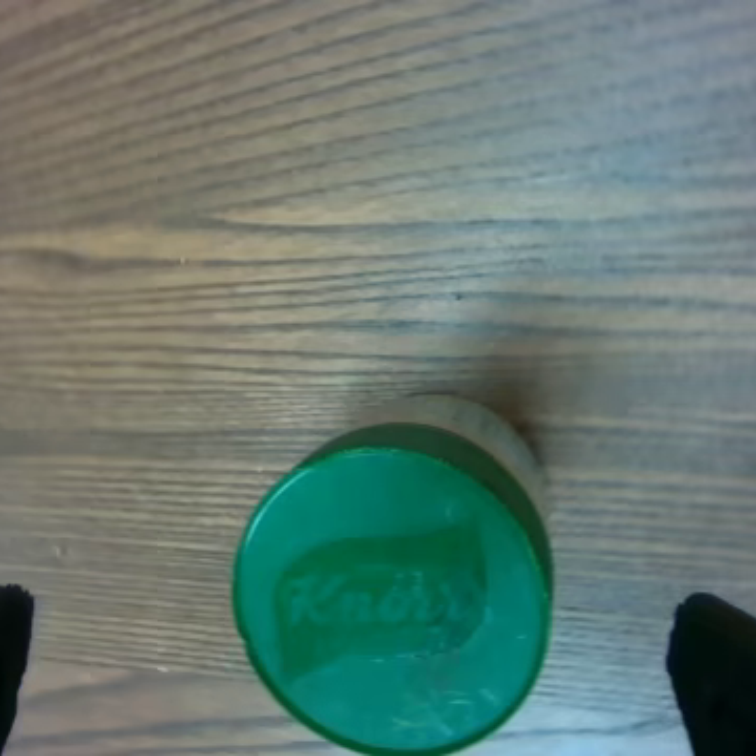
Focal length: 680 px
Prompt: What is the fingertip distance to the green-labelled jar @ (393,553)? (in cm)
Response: 3.6 centimetres

